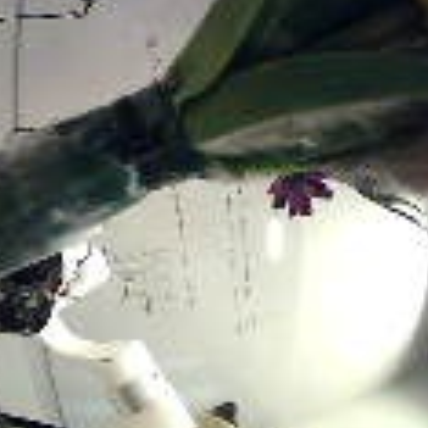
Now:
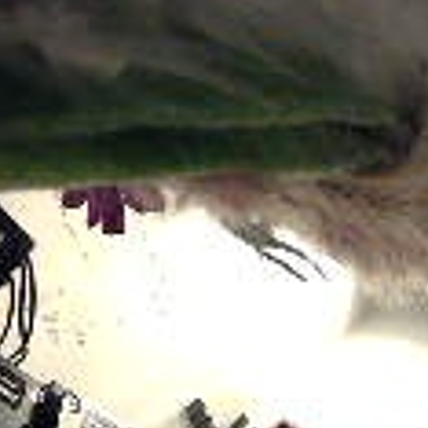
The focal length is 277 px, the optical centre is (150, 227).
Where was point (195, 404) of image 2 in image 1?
[226, 406]
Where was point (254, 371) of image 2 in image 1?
[293, 393]
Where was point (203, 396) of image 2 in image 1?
[238, 402]
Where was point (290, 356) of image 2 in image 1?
[329, 391]
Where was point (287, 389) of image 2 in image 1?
[312, 422]
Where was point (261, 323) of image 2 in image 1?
[318, 349]
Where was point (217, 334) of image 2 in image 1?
[276, 346]
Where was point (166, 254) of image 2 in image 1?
[258, 250]
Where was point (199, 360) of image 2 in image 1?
[249, 365]
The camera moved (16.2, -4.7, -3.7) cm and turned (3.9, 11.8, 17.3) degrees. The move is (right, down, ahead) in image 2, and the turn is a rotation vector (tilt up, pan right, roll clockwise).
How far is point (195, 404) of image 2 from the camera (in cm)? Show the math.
In image 1: (226, 406)
Lens distortion: too large to triangulate
Estimated depth ≈ 117.6 cm
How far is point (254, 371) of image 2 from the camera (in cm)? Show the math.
In image 1: (293, 393)
Lens distortion: too large to triangulate
Estimated depth ≈ 131.1 cm
